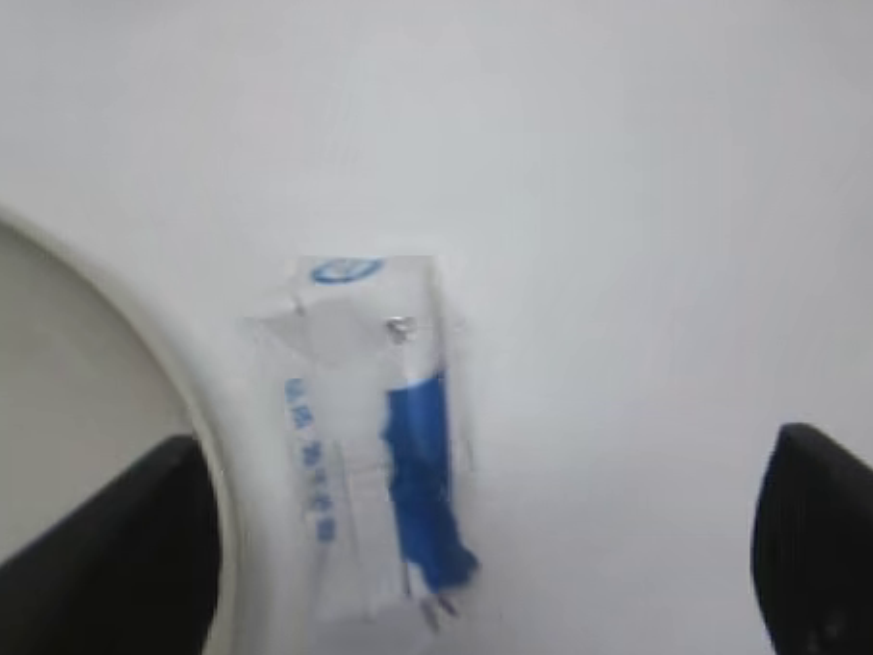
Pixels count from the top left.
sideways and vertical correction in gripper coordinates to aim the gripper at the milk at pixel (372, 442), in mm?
Move 35 millimetres to the left and 82 millimetres down.
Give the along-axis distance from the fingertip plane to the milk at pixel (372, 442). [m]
The milk at pixel (372, 442) is 0.147 metres ahead.
